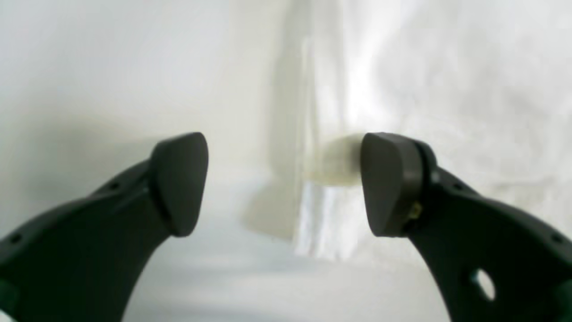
The photo places point (252, 65) at a depth of 14.3 cm.
Comparing point (265, 192) with point (456, 23), the object at greater depth is point (265, 192).
The distance from the camera to the T-shirt near (447, 89) is 12.2 cm.
The camera depth at point (276, 252) is 16.4 cm.
The camera sees point (48, 170) at a depth of 19.5 cm.
